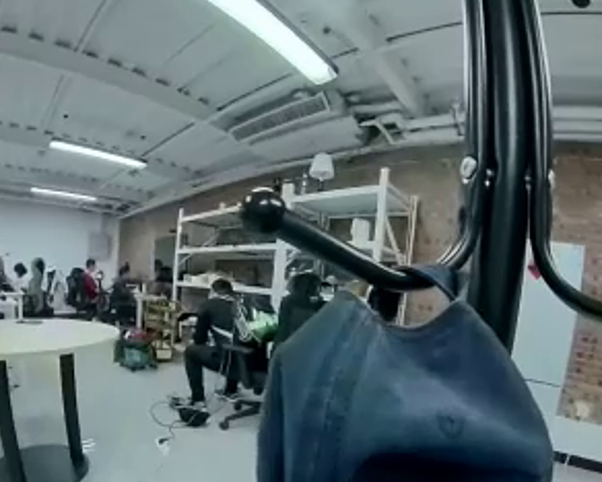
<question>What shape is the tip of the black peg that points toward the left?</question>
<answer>Round, like a ball</answer>
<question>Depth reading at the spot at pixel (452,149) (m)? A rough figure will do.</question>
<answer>2.7 meters.</answer>
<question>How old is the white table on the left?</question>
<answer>Can't tell from the photo</answer>
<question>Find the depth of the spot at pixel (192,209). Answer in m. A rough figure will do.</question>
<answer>5.1 meters.</answer>
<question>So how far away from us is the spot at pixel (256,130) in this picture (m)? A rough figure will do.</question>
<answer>3.3 meters.</answer>
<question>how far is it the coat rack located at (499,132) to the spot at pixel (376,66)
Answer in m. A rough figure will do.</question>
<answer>2.4 meters.</answer>
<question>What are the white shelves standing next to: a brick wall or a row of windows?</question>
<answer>A brick wall</answer>
